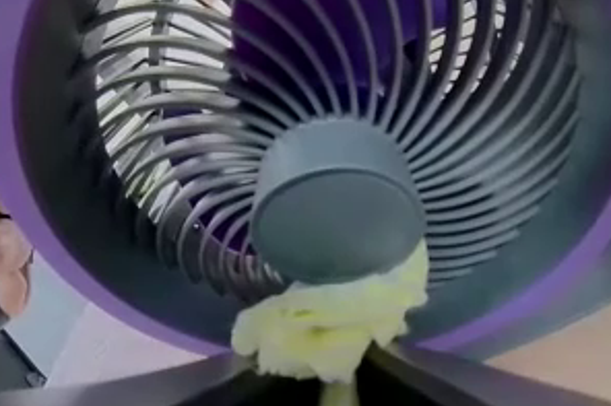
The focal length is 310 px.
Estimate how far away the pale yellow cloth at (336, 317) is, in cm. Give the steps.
True size ≈ 2.5 cm
Edge pixels: (325, 285), (354, 371)
Apparent size = √((354 - 325)² + (371 - 285)²) = 91 px
Distance from the camera = focal length · true size / apparent size = 310 · 2.5 / 91 = 8.5 cm
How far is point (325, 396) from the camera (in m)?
0.073
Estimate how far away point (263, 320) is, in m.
0.080
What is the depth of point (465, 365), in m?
0.063
